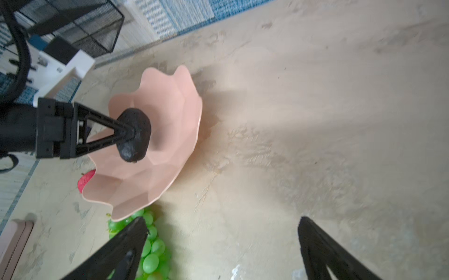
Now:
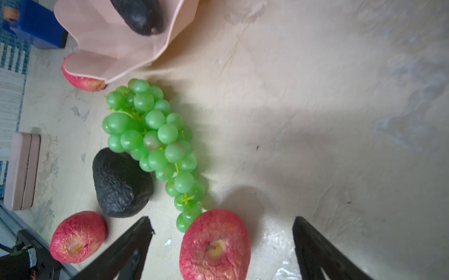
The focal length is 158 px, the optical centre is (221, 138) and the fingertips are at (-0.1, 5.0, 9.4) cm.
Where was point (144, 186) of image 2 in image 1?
out of view
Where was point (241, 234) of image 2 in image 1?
out of view
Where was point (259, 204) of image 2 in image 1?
out of view
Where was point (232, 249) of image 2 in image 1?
out of view
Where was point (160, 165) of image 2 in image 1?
out of view
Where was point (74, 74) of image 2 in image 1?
[88, 200]
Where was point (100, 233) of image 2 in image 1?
out of view
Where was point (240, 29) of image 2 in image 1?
[212, 176]
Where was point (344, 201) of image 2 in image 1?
out of view
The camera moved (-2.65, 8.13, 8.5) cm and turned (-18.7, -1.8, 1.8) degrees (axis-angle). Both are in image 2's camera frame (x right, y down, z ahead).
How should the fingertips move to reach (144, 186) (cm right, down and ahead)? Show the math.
Same point in image 1: out of view, so can't triangulate
Estimated depth ≈ 18.0 cm
Right of the camera ≈ -8.8 cm
Down from the camera ≈ 5.2 cm
From the fingertips = (right, down, depth) − fingertips = (-8.8, 5.2, 18.0) − (-0.1, 5.0, 9.4) = (-8.7, 0.2, 8.6) cm
If I closed now, would that point be between the fingertips? no
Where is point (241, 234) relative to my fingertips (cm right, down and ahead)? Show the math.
Same point in image 1: out of view, so can't triangulate
Estimated depth ≈ 12.1 cm
Right of the camera ≈ 1.5 cm
Down from the camera ≈ 6.9 cm
From the fingertips = (right, down, depth) − fingertips = (1.5, 6.9, 12.1) − (-0.1, 5.0, 9.4) = (1.6, 1.9, 2.7) cm
If I closed now, would that point be between the fingertips? no
